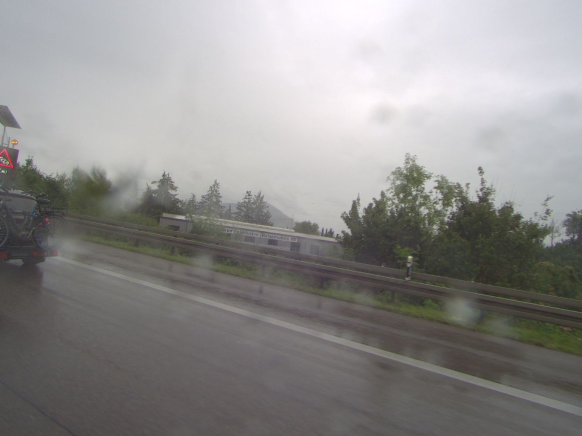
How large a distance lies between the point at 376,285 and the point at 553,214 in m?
10.3

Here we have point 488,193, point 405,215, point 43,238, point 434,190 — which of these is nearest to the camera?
point 43,238

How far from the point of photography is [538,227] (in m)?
14.8

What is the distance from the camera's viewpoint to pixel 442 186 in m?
15.8

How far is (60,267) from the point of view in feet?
21.7

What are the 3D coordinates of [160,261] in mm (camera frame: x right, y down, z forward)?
(-4029, 1297, 11677)

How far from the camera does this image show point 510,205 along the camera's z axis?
15.4m

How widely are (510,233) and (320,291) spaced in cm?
824

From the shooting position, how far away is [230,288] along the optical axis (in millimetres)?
8527

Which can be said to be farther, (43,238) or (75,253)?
(75,253)

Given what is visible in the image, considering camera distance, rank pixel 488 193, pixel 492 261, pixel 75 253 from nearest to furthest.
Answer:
pixel 75 253 → pixel 492 261 → pixel 488 193

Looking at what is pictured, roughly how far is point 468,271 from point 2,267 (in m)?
13.6

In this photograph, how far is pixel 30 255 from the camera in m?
6.22

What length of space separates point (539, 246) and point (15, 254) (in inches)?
692

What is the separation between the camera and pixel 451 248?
13929 millimetres

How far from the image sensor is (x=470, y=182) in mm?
15550

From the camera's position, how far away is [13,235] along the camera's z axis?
244 inches

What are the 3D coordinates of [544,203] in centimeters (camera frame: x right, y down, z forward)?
(996, -55, 1465)

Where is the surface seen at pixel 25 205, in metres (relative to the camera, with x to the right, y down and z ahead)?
(-4.32, -0.20, 6.18)

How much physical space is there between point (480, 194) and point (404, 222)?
3.37 meters

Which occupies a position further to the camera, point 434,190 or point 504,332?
point 434,190

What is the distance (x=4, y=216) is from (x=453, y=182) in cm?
1511

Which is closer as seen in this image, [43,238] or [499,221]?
[43,238]
